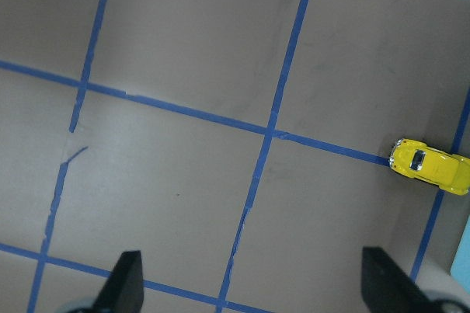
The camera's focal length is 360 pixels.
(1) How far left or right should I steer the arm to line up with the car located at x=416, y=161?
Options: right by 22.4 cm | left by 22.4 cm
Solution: right by 22.4 cm
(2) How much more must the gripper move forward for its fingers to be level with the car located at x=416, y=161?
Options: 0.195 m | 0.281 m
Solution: 0.281 m
